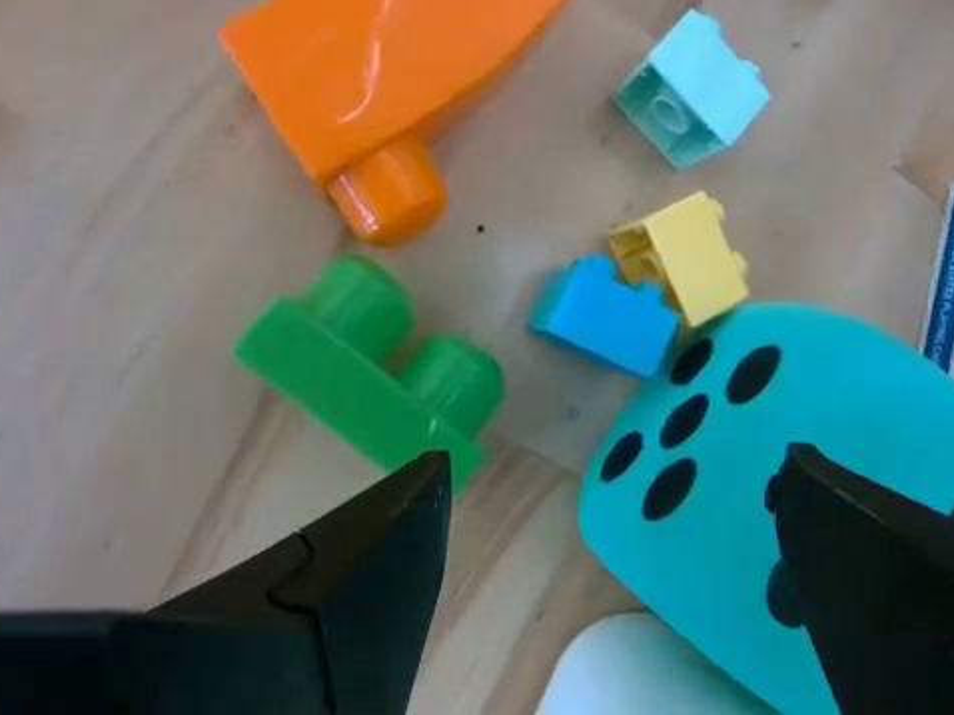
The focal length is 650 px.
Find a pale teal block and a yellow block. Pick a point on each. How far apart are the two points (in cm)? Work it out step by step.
Pale teal block: pixel (693, 86), depth ~ 16.8 cm
Yellow block: pixel (681, 250), depth ~ 17.0 cm
Difference in the image plane ~ 4.3 cm
Depth difference = 17.0 - 16.8 = 0.2 cm
Total distance = sqrt(difference in the image plane**2 + depth difference**2) = sqrt(4.3**2 + 0.2**2) = 4.3 cm
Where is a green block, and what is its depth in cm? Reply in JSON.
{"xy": [370, 370], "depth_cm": 15.4}
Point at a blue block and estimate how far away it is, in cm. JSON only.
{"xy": [603, 314], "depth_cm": 16.6}
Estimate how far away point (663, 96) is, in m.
0.18
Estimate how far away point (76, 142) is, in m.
0.16
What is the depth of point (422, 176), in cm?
15.9
